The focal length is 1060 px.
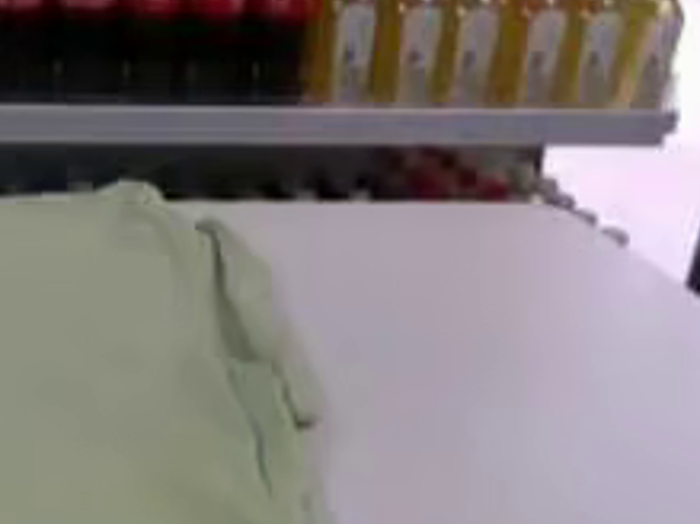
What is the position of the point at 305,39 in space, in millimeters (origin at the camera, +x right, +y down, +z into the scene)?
(-56, -243, 1223)

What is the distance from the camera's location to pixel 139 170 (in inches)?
54.26

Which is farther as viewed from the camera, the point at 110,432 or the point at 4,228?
the point at 4,228

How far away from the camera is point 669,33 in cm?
133.8

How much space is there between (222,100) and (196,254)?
0.65m

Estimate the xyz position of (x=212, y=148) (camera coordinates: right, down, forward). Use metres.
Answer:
(-0.187, -0.148, 1.422)

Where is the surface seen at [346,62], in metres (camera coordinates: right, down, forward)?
(-0.010, -0.217, 1.222)

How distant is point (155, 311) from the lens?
1.606 feet

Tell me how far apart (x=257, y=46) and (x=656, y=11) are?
46.4 cm

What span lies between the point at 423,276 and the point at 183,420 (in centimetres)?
21.5

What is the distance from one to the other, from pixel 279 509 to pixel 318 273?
0.751ft

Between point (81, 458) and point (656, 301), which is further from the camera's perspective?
point (656, 301)

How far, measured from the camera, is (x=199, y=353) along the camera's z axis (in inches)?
17.87

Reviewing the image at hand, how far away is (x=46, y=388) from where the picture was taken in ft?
1.35

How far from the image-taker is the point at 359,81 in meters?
1.24

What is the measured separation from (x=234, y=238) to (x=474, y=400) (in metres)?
0.17

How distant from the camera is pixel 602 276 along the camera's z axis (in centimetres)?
61.6

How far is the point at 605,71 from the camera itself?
1327 mm

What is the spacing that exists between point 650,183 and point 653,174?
18 mm

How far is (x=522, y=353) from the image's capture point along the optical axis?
50.6 centimetres
